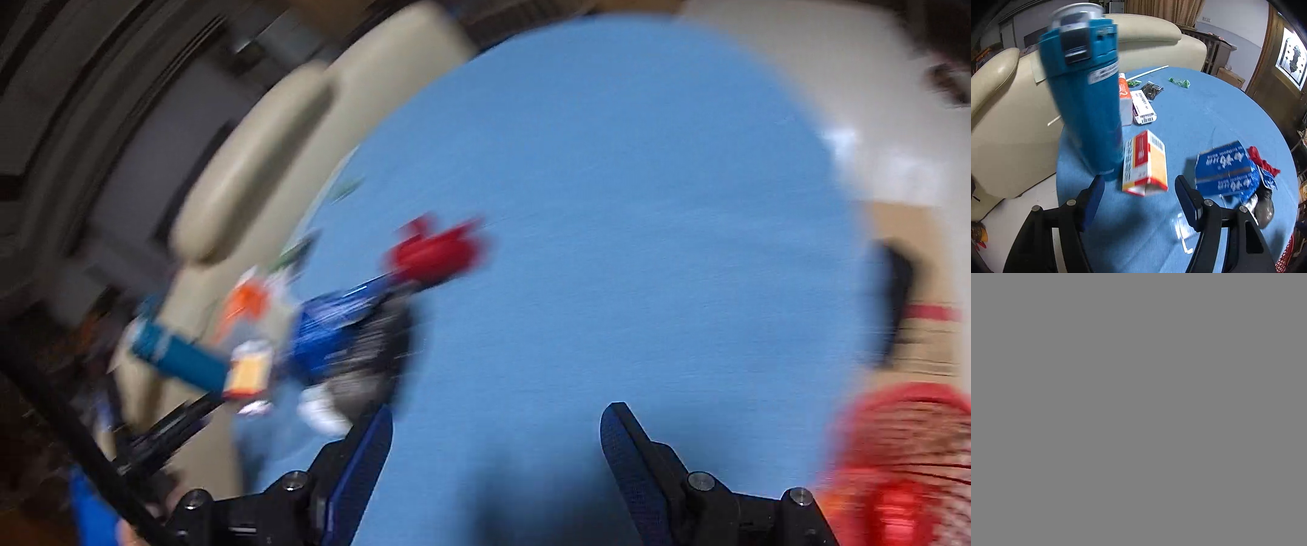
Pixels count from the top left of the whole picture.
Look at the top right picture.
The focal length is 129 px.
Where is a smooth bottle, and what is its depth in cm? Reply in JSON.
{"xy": [1089, 101], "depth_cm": 8.8}
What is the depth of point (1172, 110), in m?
0.320
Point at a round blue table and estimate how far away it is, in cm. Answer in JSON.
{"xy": [1202, 117], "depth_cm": 31.3}
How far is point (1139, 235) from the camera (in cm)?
15.2
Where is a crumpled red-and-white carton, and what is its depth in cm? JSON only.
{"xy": [1145, 166], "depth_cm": 15.0}
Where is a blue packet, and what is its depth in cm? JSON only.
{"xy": [1227, 170], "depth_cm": 14.8}
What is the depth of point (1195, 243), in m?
0.141
